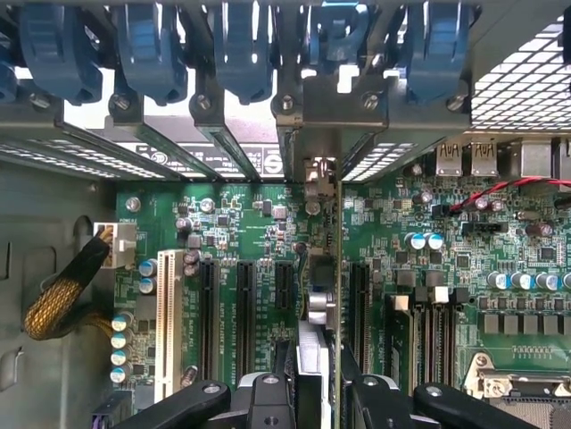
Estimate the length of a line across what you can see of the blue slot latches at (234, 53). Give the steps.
Actual span: about 1.2 cm
Opposite edges: (214, 55), (269, 51)
Apparent span = sqrt((269 - 214)^2 + (55 - 51)^2) = 55 px
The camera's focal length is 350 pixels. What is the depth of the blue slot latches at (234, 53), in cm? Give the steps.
Distance from the camera = focal length * actual span / apparent span = 350 * 1.2 / 55 = 7.6 cm
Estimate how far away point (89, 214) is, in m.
0.184
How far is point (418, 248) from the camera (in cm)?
18.6
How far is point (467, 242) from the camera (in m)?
0.193
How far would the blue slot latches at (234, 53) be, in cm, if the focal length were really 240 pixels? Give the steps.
Distance from the camera = focal length * actual span / apparent span = 240 * 1.2 / 55 = 5.2 cm
